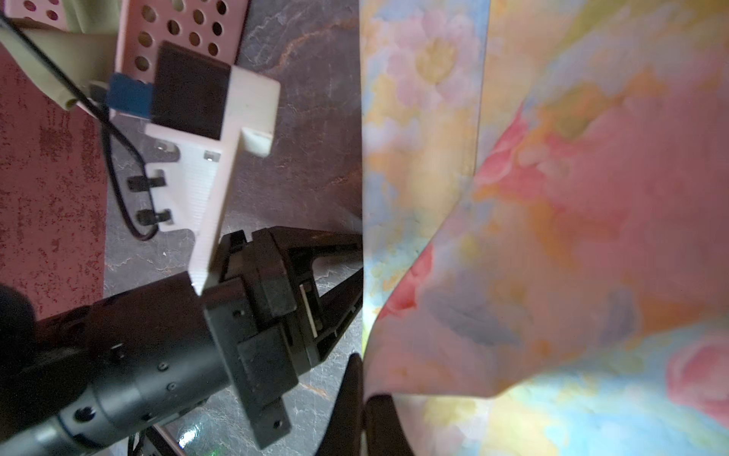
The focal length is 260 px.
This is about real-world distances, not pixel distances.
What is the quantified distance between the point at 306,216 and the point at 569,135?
169 millimetres

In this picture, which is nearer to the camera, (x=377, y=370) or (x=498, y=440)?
(x=377, y=370)

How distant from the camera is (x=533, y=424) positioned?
0.121m

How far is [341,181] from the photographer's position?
0.628ft

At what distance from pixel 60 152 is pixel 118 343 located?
446 millimetres

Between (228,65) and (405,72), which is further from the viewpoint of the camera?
(405,72)

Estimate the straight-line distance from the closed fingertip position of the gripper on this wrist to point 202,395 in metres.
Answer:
0.072

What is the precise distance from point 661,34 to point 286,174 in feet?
0.704

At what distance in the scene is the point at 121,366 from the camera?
0.322ft

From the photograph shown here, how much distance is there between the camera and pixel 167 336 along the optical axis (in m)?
0.104

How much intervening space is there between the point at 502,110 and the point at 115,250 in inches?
19.64

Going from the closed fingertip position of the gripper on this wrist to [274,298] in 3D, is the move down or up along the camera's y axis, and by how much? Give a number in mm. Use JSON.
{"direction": "up", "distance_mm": 24}

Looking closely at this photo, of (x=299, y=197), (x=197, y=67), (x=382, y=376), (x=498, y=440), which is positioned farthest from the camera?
(x=299, y=197)

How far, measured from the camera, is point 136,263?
13.62 inches

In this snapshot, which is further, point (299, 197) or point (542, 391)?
point (299, 197)

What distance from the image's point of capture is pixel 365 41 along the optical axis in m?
0.153

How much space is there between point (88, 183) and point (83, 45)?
13.42 inches

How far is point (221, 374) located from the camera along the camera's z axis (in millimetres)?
110

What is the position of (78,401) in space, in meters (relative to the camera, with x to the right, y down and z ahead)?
(-0.101, 0.061, 0.092)

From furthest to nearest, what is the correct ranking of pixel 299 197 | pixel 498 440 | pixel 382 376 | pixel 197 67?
pixel 299 197, pixel 498 440, pixel 197 67, pixel 382 376

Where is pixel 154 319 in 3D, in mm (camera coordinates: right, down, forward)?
(-85, 38, 107)

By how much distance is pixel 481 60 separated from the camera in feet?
0.424

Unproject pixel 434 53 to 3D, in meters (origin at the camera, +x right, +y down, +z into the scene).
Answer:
(0.040, -0.083, 0.136)

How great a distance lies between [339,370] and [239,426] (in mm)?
156

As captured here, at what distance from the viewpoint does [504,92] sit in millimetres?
125

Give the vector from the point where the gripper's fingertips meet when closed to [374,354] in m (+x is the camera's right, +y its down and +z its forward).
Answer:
(0.006, -0.008, -0.007)

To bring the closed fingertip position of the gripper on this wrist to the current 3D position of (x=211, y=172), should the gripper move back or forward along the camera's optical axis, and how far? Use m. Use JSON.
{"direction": "forward", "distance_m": 0.020}
